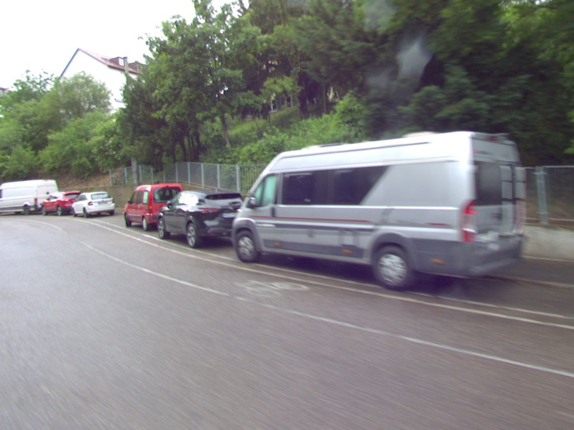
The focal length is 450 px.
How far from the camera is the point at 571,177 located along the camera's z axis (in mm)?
11561

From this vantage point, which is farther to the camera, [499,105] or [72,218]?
[72,218]

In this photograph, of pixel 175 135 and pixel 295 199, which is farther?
pixel 175 135

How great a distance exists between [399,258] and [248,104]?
16.1 m

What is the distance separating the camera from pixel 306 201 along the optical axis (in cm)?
883

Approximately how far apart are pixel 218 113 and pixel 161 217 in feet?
29.3

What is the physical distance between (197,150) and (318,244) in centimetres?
2071

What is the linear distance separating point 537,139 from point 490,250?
5103 mm

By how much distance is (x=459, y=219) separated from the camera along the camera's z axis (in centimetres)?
644

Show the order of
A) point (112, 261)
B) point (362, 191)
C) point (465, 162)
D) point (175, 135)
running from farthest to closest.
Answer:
point (175, 135)
point (112, 261)
point (362, 191)
point (465, 162)

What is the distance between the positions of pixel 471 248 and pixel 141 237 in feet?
41.2

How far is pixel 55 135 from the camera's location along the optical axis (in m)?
39.1

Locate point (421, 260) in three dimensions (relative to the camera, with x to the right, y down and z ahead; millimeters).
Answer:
(2094, 686, 6945)

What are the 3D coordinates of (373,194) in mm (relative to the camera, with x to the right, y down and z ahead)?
(1472, -350, 7555)

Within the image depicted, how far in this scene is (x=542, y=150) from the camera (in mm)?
10497

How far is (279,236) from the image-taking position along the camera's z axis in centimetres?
937

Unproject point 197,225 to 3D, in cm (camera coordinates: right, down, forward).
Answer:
(-245, 26, 1251)

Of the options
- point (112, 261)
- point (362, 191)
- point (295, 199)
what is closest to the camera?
point (362, 191)

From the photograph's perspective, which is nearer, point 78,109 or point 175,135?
point 175,135

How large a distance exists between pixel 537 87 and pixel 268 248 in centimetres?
773

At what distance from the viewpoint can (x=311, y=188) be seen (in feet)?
28.7

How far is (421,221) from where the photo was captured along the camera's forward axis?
691 cm

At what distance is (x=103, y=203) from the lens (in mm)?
27100
